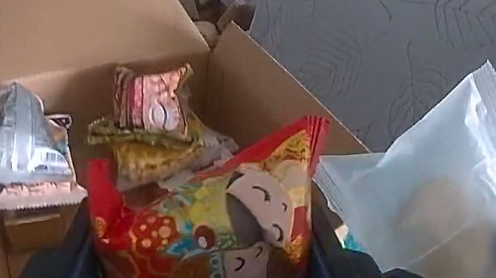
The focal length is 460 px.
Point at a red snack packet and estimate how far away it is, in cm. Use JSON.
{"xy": [229, 237], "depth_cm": 9.1}
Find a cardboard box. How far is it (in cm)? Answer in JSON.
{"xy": [57, 13], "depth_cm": 46.1}
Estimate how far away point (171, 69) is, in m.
0.45
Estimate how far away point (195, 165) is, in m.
0.40
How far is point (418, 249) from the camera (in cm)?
12.4
